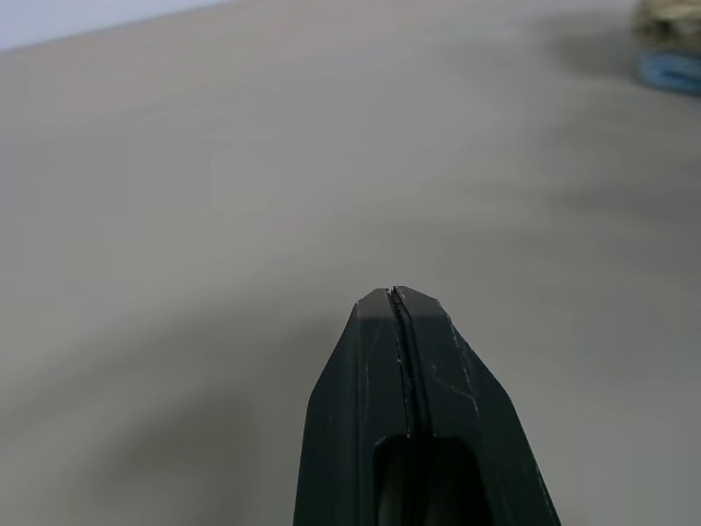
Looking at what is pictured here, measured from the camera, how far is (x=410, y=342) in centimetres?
7.2

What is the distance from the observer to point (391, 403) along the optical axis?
0.200ft

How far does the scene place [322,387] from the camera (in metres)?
0.065

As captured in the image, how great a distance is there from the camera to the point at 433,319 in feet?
0.251

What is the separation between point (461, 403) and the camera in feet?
0.203

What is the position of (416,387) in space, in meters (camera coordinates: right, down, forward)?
(0.010, 0.018, 0.064)

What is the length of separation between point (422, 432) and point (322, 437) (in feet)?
0.044

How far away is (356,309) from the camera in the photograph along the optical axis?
0.082 meters

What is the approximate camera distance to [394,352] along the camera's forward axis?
69mm

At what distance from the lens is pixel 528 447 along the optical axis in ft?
0.192

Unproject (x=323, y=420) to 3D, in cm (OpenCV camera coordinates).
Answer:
(-0.4, 2.2, 6.0)

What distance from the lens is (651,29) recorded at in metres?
0.285

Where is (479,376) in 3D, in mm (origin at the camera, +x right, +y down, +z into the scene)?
(20, 17, 67)
